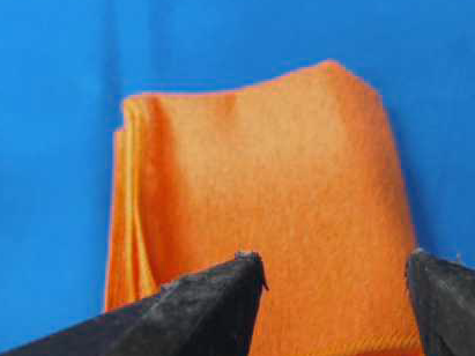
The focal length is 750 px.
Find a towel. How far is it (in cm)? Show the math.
Position in the image: (282, 169)
Endpoints: (108, 247), (407, 207)
Apparent size = sqrt((407 - 108)**2 + (247 - 207)**2) = 302 px
True size ~ 14.5 cm
Depth = focal length * true size / apparent size = 750 * 14.5 / 302 = 36.0 cm
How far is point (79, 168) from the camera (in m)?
0.395
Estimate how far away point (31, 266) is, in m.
0.363
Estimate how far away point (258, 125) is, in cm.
39.0
